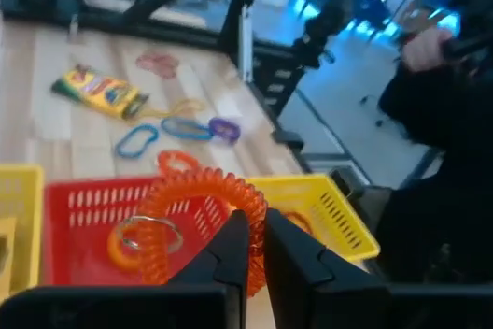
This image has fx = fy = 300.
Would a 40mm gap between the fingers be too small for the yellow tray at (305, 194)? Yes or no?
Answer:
Yes
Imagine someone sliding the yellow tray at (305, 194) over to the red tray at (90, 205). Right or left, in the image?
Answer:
left
